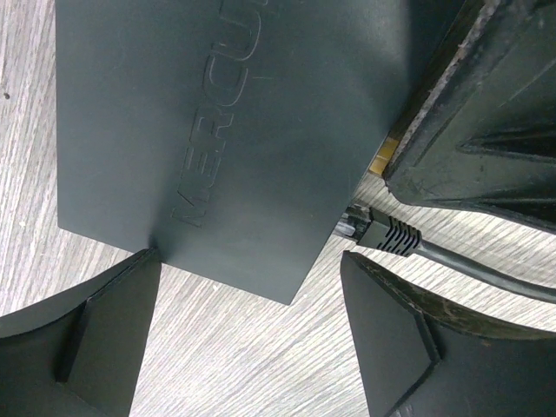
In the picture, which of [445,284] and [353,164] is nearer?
[353,164]

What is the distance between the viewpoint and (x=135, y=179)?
0.411ft

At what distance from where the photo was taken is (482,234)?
0.512 feet

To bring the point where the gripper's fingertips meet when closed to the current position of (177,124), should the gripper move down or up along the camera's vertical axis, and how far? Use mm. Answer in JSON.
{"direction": "up", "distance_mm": 44}

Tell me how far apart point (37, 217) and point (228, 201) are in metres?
0.113

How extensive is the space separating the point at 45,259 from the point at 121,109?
0.412ft

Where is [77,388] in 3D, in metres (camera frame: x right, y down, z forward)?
(-0.044, 0.039, 0.079)

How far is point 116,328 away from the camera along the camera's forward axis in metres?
0.101

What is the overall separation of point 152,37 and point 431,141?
7.8cm

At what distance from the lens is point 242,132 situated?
112 mm

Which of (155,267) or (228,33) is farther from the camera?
(155,267)

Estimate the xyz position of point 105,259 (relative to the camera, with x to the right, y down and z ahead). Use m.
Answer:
(-0.089, 0.026, 0.188)

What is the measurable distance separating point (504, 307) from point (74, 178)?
0.191 meters

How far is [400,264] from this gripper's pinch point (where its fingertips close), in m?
0.070

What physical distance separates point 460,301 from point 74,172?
17.3 centimetres

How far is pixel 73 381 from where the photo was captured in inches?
3.02

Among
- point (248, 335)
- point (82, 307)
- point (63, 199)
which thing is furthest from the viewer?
point (248, 335)

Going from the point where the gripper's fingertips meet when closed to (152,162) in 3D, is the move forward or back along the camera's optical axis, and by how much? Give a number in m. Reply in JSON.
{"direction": "back", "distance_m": 0.028}

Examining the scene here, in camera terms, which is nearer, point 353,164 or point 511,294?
point 353,164

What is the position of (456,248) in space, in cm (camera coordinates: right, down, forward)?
(7.5, 1.7, 16.1)

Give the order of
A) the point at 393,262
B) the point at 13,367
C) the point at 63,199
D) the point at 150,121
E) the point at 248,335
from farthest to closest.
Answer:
the point at 248,335 > the point at 393,262 > the point at 63,199 > the point at 150,121 > the point at 13,367

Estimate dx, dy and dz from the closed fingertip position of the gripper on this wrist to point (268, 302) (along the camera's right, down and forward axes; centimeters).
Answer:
(0.7, 3.0, 4.4)

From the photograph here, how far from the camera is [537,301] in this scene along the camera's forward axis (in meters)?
0.173

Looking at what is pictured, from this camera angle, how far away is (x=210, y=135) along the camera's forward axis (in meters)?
0.113

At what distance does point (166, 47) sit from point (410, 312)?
91 millimetres

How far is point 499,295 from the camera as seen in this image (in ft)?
0.571

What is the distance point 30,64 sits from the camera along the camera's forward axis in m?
0.133
